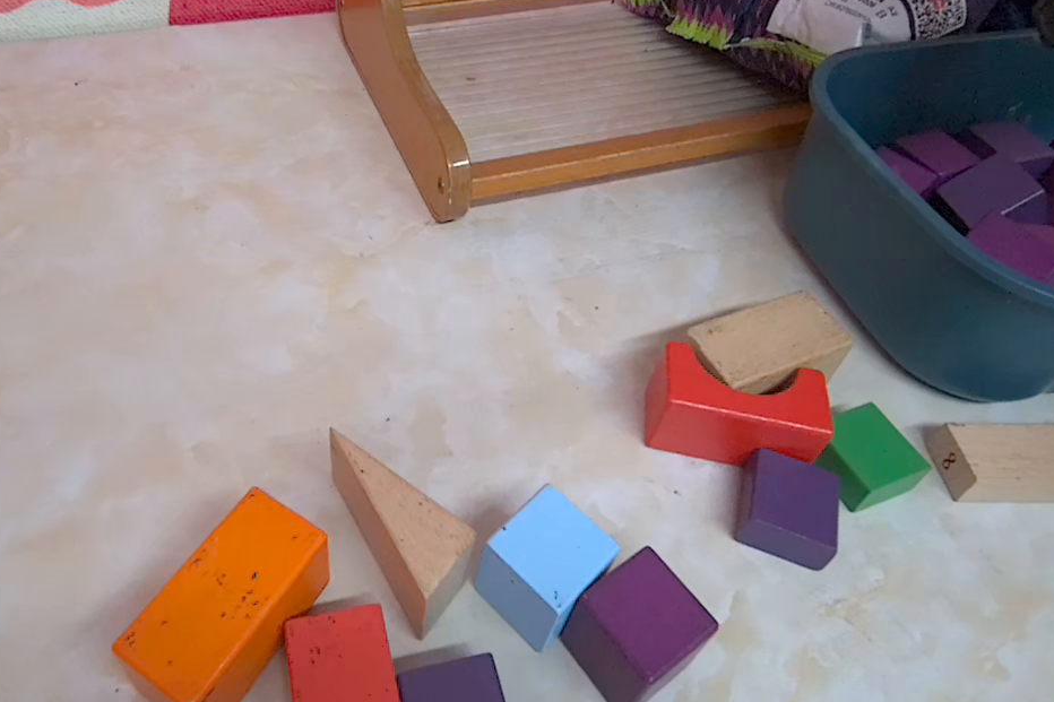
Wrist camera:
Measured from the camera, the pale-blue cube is 9 inches away.
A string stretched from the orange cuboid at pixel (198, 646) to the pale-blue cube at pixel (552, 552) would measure 4 inches.
